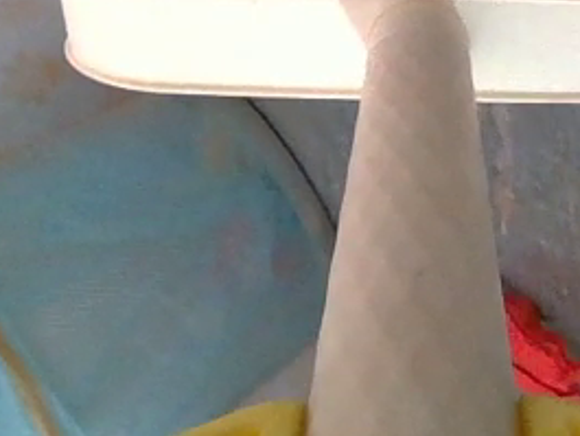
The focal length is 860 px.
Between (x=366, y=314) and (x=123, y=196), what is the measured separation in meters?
0.447

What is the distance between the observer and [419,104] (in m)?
0.129

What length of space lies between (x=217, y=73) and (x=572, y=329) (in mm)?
241

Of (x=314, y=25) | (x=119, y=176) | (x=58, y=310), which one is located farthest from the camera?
(x=119, y=176)

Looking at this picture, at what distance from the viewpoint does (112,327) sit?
0.505m

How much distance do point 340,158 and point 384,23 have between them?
328 mm

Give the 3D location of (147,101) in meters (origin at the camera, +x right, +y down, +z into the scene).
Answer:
(-0.094, -0.079, 0.592)

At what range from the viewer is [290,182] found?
0.549 meters

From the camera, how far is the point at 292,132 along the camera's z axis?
0.535 metres

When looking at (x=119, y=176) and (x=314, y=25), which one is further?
(x=119, y=176)

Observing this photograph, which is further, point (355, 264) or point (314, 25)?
point (314, 25)

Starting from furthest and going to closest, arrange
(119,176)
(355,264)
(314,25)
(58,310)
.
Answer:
(119,176) → (58,310) → (314,25) → (355,264)

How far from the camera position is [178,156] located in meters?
0.545

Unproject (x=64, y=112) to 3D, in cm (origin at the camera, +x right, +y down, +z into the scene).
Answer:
(-17.4, -8.4, 69.7)

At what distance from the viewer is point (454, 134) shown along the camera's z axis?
0.408 ft

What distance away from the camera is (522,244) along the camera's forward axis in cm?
35.8

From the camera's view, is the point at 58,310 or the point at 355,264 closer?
the point at 355,264

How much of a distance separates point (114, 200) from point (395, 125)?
41.8 centimetres

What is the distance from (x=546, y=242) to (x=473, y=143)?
9.00 inches

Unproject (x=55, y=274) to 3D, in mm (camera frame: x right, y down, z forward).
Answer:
(-126, 29, 500)

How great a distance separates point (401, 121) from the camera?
0.126m

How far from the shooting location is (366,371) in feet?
0.290

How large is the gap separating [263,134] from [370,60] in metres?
0.405
